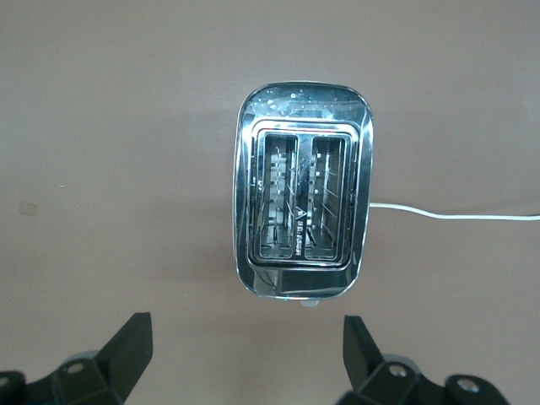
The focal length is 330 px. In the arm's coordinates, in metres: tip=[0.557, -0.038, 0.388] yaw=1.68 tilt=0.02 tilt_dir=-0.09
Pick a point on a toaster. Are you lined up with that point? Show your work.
Toaster: at (301, 213)
Going straight down, the gripper lands at: (261, 231)
Offset right in the image ≈ 0.045 m
Offset up in the image ≈ 0.022 m
Image right, in the arm's axes = (cos(yaw), sin(yaw)) = (cos(1.68), sin(1.68)) = (-0.109, 0.994)
Image up, in the arm's axes = (-sin(yaw), cos(yaw)) = (-0.994, -0.109)
Move = offset right * image right + offset up * image up = 0.045 * (-0.109, 0.994) + 0.022 * (-0.994, -0.109) = (-0.027, 0.042) m
Goal = tip + move = (0.557, -0.038) + (-0.027, 0.042) = (0.530, 0.004) m
Distance to move = sqrt((-0.027)^2 + 0.042^2) = 0.050 m
Lined up (within 0.02 m)? 0.050 >= 0.02, so no
